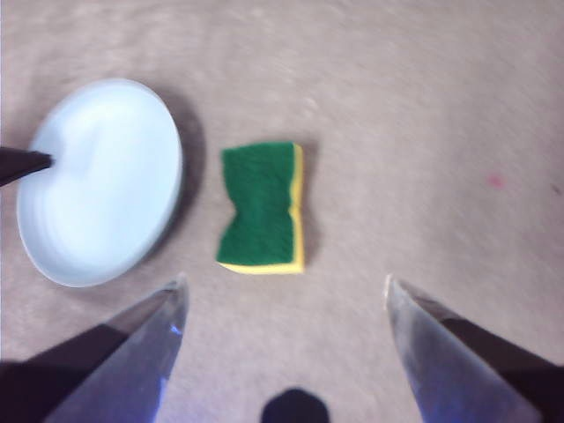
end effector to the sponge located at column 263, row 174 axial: 18.6 centimetres
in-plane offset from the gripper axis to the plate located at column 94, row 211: 19.5 centimetres to the left / 7.5 centimetres down
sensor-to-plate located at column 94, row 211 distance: 40.2 centimetres
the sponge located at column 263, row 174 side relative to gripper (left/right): left
